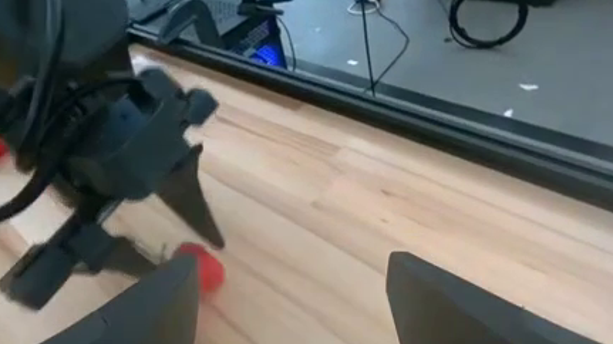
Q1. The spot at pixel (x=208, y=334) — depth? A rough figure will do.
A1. 313 mm

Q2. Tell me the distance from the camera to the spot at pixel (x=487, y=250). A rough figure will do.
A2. 332 mm

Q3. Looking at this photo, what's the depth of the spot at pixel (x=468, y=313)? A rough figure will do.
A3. 76 mm

